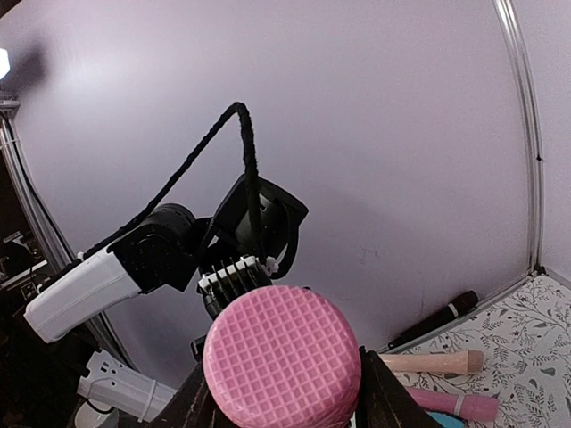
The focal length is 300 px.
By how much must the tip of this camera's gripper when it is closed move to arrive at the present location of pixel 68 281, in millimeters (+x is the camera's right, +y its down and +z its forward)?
(-229, 19, 161)

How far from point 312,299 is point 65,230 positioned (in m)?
0.58

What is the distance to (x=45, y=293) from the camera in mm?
259

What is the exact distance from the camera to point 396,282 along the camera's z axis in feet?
1.91

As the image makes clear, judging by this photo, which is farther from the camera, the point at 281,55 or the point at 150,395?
the point at 281,55

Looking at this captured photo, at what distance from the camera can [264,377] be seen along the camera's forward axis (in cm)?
6.9

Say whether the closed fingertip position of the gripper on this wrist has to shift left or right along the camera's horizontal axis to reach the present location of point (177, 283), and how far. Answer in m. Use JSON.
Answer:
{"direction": "left", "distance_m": 0.098}

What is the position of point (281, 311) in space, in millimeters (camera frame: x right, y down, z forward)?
(-1, 27, 81)

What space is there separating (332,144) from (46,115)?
519 mm

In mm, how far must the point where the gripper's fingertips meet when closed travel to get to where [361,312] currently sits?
545

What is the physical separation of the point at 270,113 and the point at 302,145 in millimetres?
72

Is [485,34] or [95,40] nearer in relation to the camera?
[95,40]

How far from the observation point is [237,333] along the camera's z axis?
0.253ft

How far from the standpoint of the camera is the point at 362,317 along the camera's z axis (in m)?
0.60

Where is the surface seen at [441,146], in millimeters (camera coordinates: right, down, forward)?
(289, -123, 510)

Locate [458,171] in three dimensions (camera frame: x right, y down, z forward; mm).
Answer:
(336, -80, 528)

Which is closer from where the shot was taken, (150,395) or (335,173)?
(150,395)

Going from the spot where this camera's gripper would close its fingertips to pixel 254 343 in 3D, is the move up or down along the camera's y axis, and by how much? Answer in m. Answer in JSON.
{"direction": "up", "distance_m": 0.018}

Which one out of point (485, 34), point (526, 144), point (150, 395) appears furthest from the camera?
point (526, 144)

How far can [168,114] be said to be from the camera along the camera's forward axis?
44.7 cm

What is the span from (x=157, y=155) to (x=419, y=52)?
1.603ft

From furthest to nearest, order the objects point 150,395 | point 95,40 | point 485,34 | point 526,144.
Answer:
point 526,144, point 485,34, point 95,40, point 150,395

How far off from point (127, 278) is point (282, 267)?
0.15m

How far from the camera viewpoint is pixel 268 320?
7.9 cm

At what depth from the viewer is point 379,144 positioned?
0.50 metres

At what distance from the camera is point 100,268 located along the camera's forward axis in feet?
0.83

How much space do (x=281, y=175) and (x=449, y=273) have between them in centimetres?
42.6
